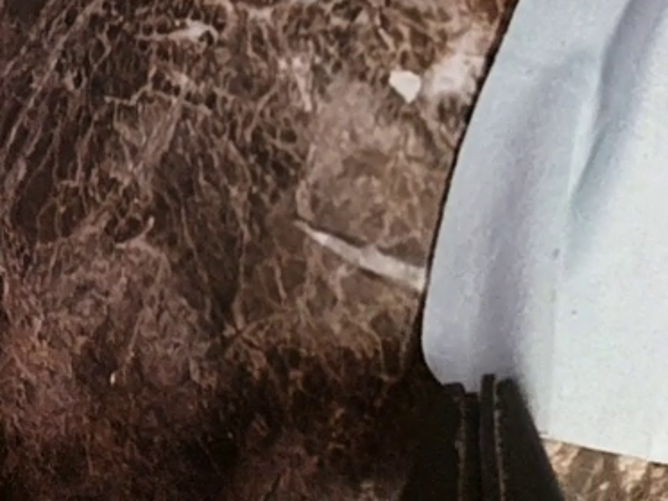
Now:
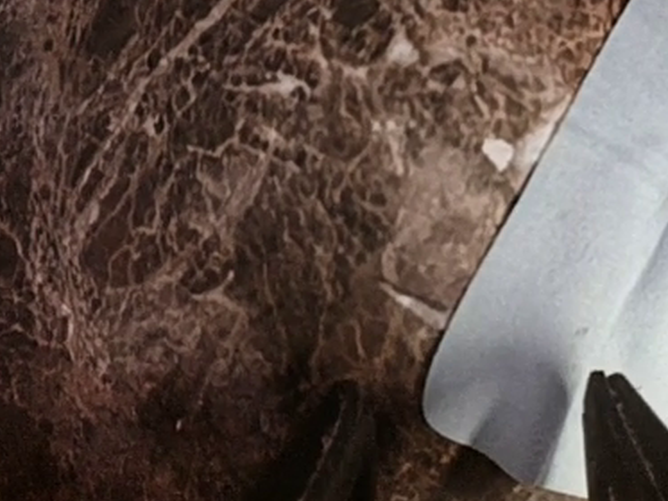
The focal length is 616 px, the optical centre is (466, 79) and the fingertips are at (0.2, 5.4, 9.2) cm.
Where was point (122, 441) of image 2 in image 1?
[62, 399]
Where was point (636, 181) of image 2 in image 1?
[570, 105]
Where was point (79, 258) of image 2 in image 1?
[10, 216]
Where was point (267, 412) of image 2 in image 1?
[196, 360]
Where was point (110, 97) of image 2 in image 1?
[32, 56]
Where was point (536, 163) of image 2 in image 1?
[467, 94]
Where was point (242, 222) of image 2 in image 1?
[159, 168]
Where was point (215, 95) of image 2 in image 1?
[128, 46]
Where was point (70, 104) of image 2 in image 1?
out of view
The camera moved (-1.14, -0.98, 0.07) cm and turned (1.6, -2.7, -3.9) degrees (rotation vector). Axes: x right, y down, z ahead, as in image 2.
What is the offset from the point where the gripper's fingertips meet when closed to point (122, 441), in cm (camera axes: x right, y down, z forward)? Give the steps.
In image 1: (62, 399)
Lens distortion: too large to triangulate
Depth: about 8.7 cm
Right of the camera: about -6.3 cm
Down from the camera: about 6.6 cm
From the fingertips = (right, down, depth) - fingertips = (-6.3, 6.6, 8.7) - (0.2, 5.4, 9.2) = (-6.5, 1.2, -0.5) cm
Would closing now pinch that exact spot? no
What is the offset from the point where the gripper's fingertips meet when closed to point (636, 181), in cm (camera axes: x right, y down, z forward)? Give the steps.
In image 1: (570, 105)
Lens distortion: too large to triangulate
Depth: about 11.4 cm
Right of the camera: about 3.3 cm
Down from the camera: about 2.0 cm
From the fingertips = (right, down, depth) - fingertips = (3.3, 2.0, 11.4) - (0.2, 5.4, 9.2) = (3.1, -3.4, 2.2) cm
Would closing now pinch that exact spot? no
